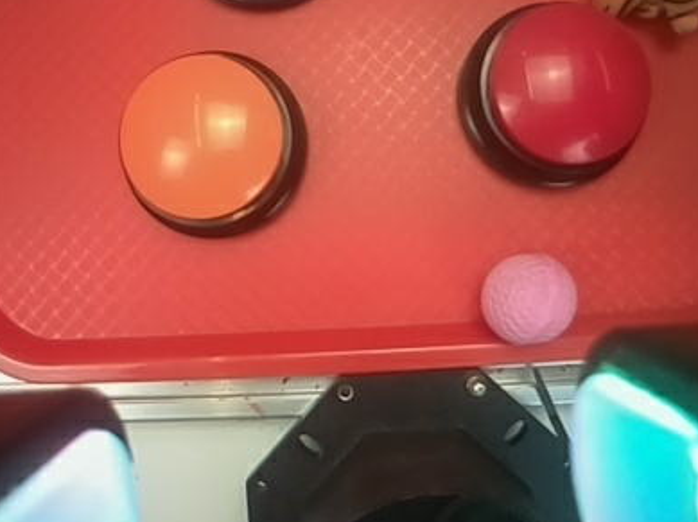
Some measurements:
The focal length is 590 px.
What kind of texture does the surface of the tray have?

A raised, woven-looking crosshatch

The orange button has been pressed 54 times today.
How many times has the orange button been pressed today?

54 times

What's the range from the camera to the spot at pixel [476, 386]? Answer in millimetres. Just the number.

275

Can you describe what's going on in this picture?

A red tray holds an orange dome-shaped button and a red one, both with black bases, and a pink ball rests near the tray's edge. Parts of other objects are cut off at the top. Below the tray are a black mounting plate and two blurry gripper fingers, one with a bright teal glow.

How far is the small pale pink ball @ [530, 298] from where the picture was taken? Answer in millimetres. Just the number.

253

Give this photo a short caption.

Dome buttons and a ball on a tray

Depth reading at the tray @ [357, 314]? Answer in millimetres. Just the number.

289

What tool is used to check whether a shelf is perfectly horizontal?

A spirit level

